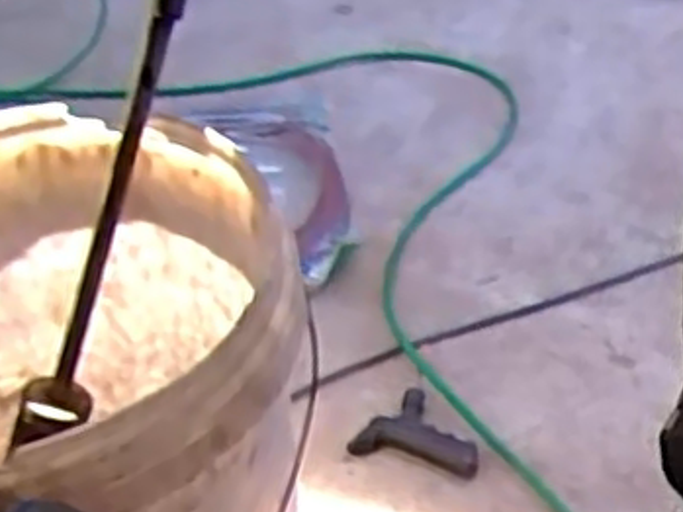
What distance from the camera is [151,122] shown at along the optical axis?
74.9cm

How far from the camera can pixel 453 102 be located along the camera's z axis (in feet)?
4.932

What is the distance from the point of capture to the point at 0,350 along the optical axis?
85.6 cm

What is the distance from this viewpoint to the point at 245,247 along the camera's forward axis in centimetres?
74.0

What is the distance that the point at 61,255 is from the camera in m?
0.827

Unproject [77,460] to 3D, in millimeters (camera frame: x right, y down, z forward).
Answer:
(-124, 96, 536)

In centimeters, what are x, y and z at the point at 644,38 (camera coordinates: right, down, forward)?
(42.7, -30.8, 164.9)

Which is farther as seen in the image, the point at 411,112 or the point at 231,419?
the point at 411,112

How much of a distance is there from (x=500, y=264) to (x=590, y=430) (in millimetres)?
255

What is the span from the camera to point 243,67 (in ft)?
5.650

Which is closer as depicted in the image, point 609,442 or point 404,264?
point 609,442

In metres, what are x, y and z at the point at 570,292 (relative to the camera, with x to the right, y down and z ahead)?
(0.229, 0.036, 1.164)

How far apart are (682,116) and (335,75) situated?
45.6 cm

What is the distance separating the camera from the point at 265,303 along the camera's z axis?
0.608 m

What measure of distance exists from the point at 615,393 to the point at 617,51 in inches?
28.27

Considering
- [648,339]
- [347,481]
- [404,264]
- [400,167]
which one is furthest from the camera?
[400,167]

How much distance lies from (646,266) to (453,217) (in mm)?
217

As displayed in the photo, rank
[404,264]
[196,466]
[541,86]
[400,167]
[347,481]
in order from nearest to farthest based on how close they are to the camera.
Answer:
[196,466] < [347,481] < [404,264] < [400,167] < [541,86]

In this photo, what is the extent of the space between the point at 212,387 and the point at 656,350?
61.4cm

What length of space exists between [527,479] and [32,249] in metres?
0.443

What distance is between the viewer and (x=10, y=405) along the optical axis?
894 mm

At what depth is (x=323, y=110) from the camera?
57.96 inches

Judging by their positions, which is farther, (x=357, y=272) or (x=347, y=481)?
(x=357, y=272)
